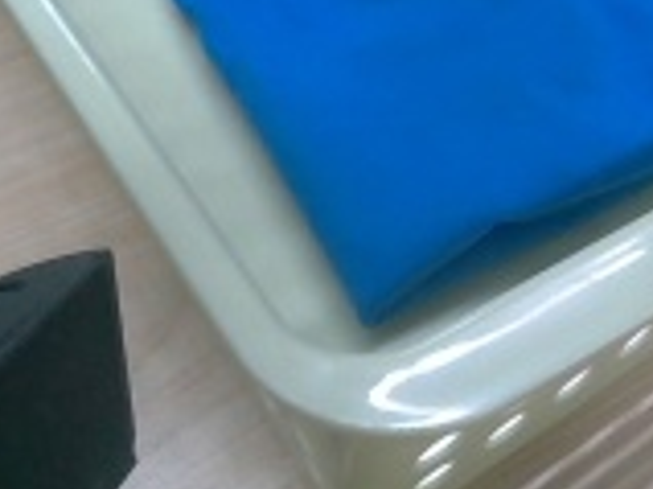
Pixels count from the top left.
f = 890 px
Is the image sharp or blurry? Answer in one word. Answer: Blurry
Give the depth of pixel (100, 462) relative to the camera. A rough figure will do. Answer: 89 mm
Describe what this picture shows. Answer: A folded blue item, which looks like cloth, lies in a pale, glossy basket with small holes in its side, on a wood-grain surface, with a dark gripper part at the lower left.
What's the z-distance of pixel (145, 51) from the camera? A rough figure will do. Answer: 230 mm
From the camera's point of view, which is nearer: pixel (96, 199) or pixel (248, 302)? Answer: pixel (248, 302)
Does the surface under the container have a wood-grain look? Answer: Yes, the surface under the container has a wood-grain look.
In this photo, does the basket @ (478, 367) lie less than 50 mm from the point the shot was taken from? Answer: no
